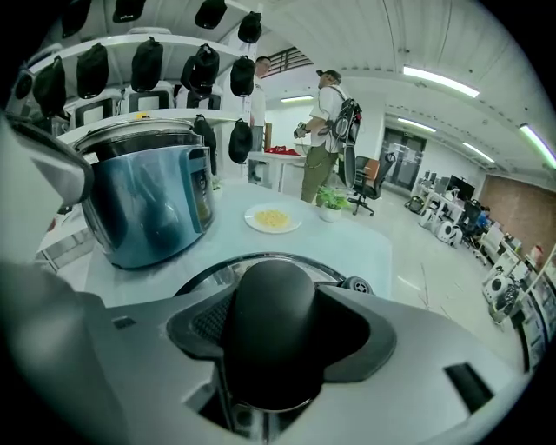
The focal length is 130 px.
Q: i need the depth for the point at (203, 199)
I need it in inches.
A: 8.0
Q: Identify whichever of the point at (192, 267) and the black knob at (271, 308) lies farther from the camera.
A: point at (192, 267)
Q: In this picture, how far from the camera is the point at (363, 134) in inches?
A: 114.8
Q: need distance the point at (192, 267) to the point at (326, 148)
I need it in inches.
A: 49.3
